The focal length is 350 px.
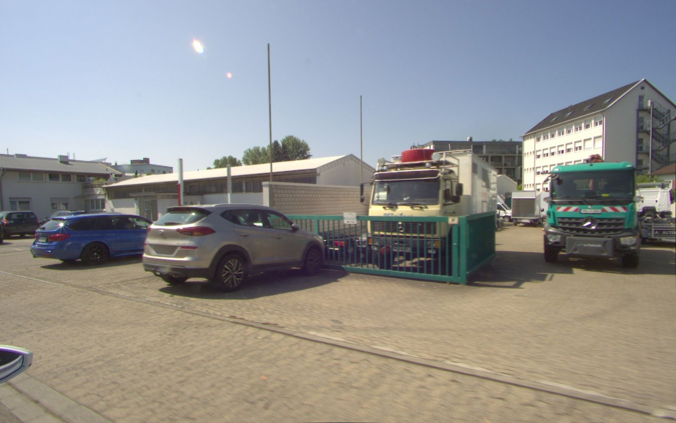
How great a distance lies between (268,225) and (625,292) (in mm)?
7838

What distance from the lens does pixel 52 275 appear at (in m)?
8.14

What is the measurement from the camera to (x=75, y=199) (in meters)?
37.3

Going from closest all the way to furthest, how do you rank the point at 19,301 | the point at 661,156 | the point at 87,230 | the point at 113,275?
the point at 19,301, the point at 113,275, the point at 87,230, the point at 661,156

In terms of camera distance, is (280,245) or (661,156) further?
(661,156)

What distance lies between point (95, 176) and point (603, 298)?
49179mm

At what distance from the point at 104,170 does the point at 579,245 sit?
145 feet

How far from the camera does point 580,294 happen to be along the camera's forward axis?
7.07 metres

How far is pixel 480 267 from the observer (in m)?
9.27

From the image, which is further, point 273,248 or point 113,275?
point 113,275

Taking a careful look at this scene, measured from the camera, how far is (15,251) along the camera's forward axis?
13.3m

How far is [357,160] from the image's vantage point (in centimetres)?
2543

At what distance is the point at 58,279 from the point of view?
306 inches

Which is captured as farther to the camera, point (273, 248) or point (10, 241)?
point (10, 241)

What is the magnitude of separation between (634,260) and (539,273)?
125 inches

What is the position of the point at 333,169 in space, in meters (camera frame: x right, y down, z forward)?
(-0.33, -3.09, 22.74)

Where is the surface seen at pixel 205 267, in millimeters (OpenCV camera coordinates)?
(-2317, 825, 6008)

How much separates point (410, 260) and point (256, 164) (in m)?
21.9

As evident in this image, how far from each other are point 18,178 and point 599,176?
45.2 metres

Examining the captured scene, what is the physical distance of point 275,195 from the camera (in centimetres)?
1109

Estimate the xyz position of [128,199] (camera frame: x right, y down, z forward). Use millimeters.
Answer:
(-20235, -1735, 33303)

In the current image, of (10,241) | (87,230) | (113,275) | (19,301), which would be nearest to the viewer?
(19,301)

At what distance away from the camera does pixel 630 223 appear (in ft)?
32.2
